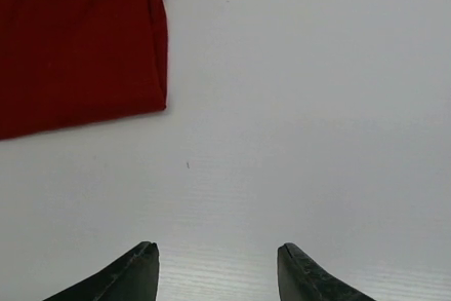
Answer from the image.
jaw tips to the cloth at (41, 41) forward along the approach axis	0.302 m
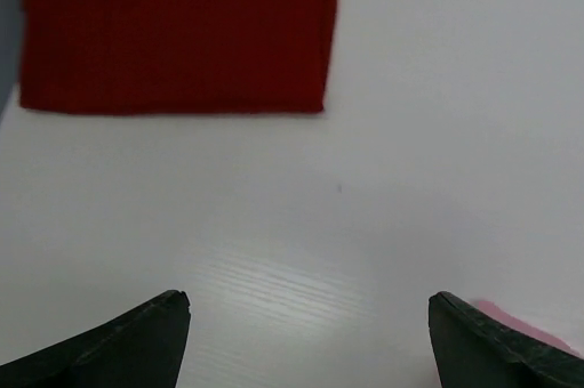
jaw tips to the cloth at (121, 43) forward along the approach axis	0.261 m
